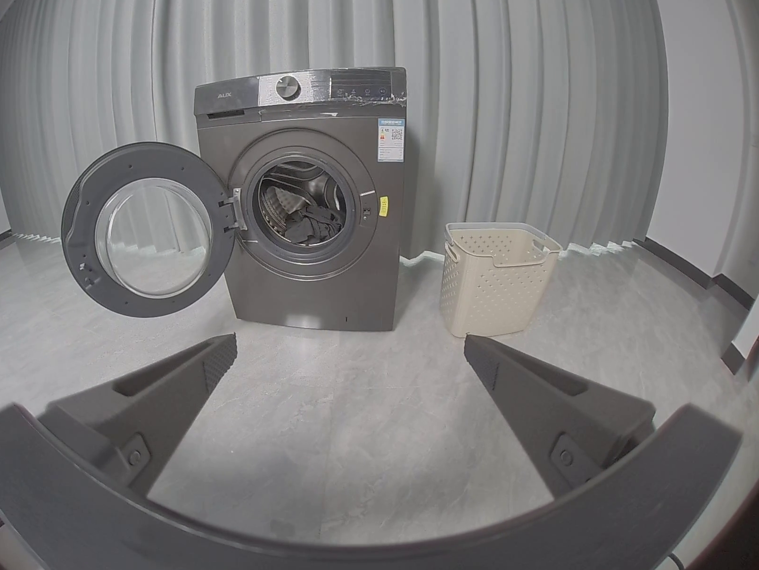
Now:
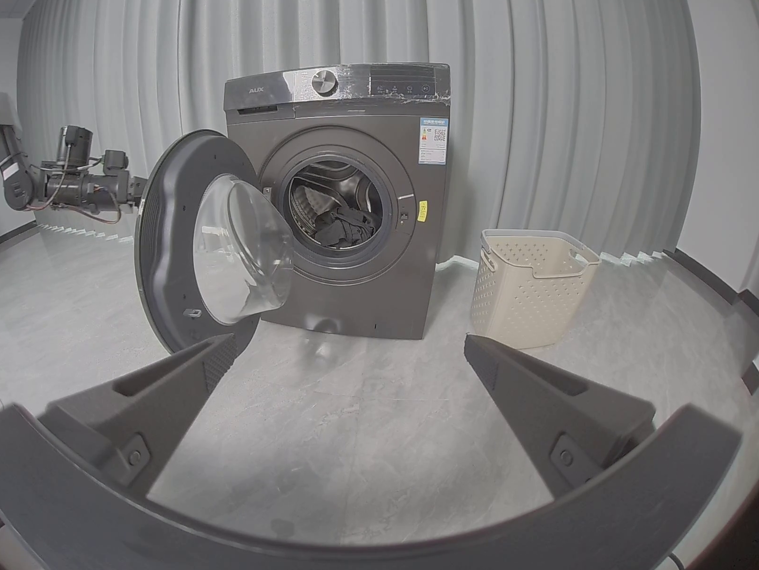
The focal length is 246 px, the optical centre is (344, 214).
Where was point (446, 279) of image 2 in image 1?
[416, 273]
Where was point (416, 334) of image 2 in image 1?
[387, 326]
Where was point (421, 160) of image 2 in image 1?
[380, 158]
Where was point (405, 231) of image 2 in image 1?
[368, 227]
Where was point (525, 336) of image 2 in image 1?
[492, 323]
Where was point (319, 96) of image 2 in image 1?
[283, 100]
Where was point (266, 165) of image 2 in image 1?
[235, 167]
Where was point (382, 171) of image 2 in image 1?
[344, 170]
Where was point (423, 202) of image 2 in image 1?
[383, 198]
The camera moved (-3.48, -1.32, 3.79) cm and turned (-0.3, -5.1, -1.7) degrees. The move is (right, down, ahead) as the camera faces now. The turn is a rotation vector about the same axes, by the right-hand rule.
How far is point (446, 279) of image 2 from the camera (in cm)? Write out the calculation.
In image 1: (416, 273)
Lens distortion: small
With the camera's turn undone = (416, 273) rotated by (0.3, 5.1, 1.7) degrees = (439, 276)
Shift in x = 439 - 446 = -7 px, too small to triangulate
Depth ≈ 112.2 cm
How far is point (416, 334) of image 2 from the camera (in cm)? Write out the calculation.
In image 1: (387, 326)
Lens distortion: too large to triangulate
Depth ≈ 75.6 cm
